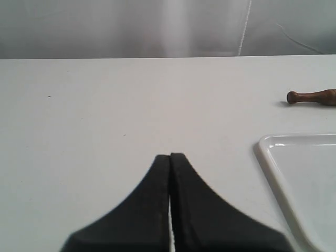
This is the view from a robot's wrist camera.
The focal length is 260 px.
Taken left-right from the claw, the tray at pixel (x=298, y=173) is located seventeen centimetres to the right.
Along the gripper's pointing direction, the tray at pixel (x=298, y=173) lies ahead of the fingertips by nineteen centimetres.
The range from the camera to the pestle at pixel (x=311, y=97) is forty-six centimetres.
